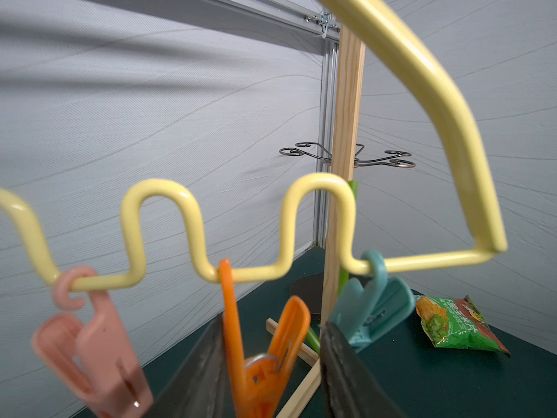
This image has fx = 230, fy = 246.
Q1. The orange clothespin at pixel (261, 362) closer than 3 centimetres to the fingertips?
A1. Yes

